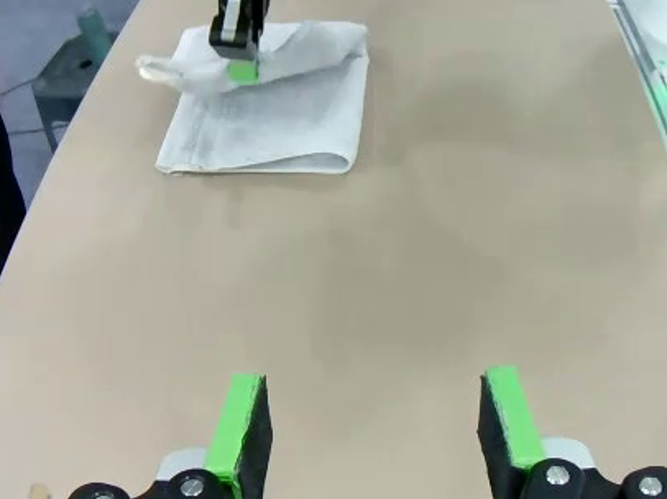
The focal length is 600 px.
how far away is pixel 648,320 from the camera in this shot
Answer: That's 405mm.
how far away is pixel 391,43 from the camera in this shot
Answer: That's 609mm.
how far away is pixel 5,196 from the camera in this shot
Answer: That's 1094mm.
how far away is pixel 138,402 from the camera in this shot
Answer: That's 402mm.
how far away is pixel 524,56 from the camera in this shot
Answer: That's 586mm.
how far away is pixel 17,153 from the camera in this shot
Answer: That's 1891mm.
